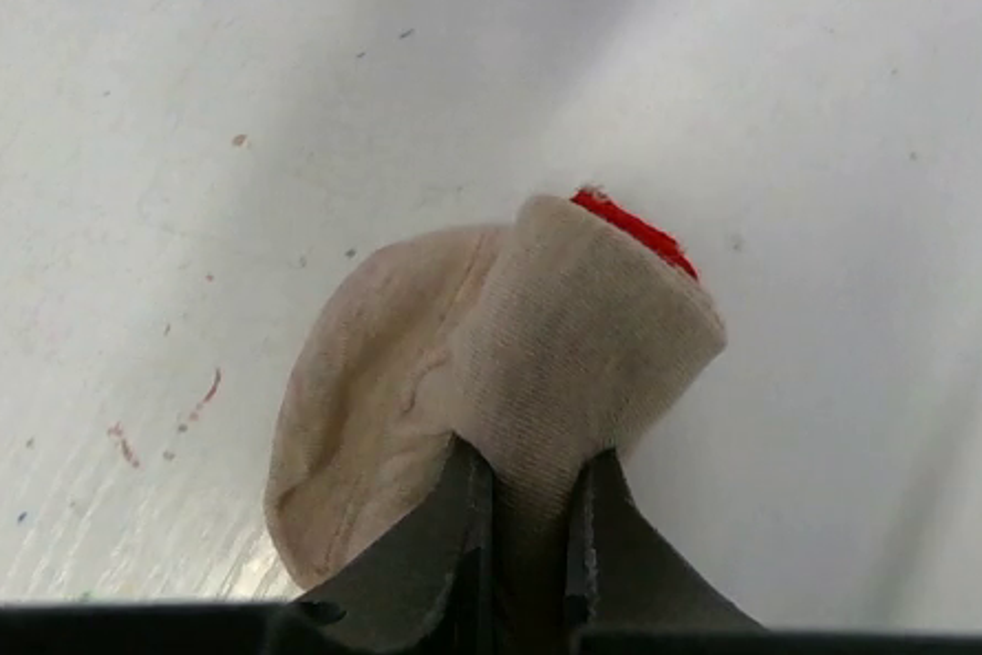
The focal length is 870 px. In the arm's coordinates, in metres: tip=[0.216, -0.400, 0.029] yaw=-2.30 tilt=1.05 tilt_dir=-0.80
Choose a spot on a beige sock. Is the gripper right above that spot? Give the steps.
Beige sock: at (546, 356)
Going straight down, the gripper lands at: (540, 458)
Gap right in the image ≈ -0.003 m
Gap up in the image ≈ 0.014 m
Image right, in the arm's axes = (cos(yaw), sin(yaw)) = (cos(-2.30), sin(-2.30)) = (-0.666, -0.746)
Image up, in the arm's axes = (-sin(yaw), cos(yaw)) = (0.746, -0.666)
Move = gap right × image right + gap up × image up = -0.003 × (-0.666, -0.746) + 0.014 × (0.746, -0.666) = (0.012, -0.007) m
Target = tip + move = (0.216, -0.400) + (0.012, -0.007) = (0.228, -0.407) m
Distance to move = √(0.012² + (-0.007)²) = 0.014 m
Lined up (within 0.02 m)? 0.014 < 0.02, so yes
